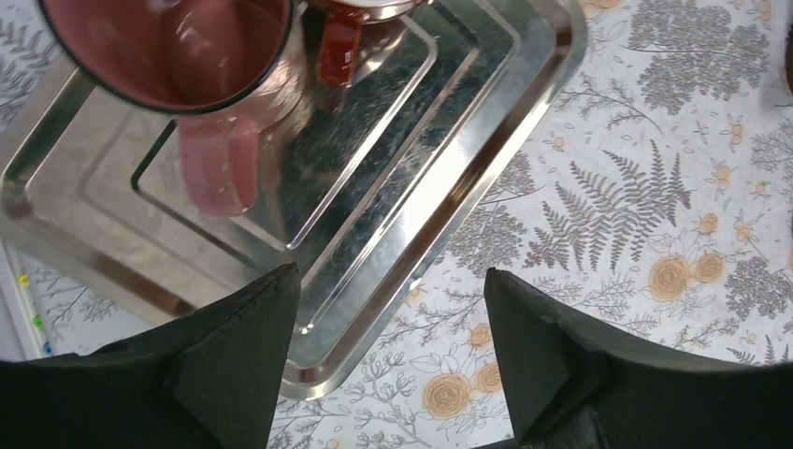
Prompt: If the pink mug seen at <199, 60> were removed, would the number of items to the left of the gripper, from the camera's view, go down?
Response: Yes

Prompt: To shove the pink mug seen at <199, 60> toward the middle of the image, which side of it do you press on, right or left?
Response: Left

